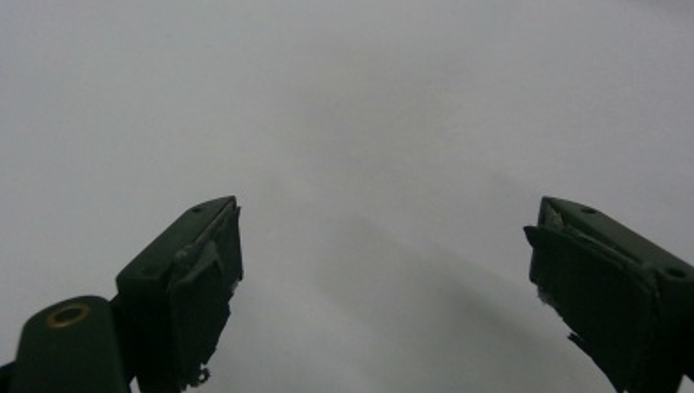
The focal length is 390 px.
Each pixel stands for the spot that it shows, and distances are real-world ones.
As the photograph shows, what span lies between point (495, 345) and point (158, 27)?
0.650ft

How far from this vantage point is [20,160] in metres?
0.16

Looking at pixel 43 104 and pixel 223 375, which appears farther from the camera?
pixel 43 104

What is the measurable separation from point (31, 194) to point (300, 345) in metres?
0.12

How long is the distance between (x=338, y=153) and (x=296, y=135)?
0.74 inches

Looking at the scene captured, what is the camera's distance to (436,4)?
179mm

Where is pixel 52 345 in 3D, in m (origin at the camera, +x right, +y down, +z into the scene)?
(-0.043, 0.022, 0.057)

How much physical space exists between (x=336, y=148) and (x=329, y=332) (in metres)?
0.07

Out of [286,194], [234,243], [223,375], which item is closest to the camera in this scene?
[234,243]

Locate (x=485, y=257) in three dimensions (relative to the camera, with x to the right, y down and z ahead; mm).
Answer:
(48, 21, 136)

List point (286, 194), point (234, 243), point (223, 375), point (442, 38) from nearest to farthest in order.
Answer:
1. point (234, 243)
2. point (223, 375)
3. point (286, 194)
4. point (442, 38)

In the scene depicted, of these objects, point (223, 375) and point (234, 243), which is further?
point (223, 375)

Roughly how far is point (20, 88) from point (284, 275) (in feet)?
0.50

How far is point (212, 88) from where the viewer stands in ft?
0.56

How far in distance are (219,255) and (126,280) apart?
2.1 cm

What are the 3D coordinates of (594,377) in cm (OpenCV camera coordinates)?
(7.8, 5.7, 12.0)

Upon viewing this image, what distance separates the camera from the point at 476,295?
0.13 metres

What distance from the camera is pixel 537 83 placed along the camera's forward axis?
0.16 meters

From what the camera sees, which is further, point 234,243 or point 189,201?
point 189,201

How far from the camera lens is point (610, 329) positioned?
70mm

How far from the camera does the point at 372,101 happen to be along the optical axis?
162mm

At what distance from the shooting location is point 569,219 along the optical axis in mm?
82

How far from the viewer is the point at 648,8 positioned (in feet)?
0.55
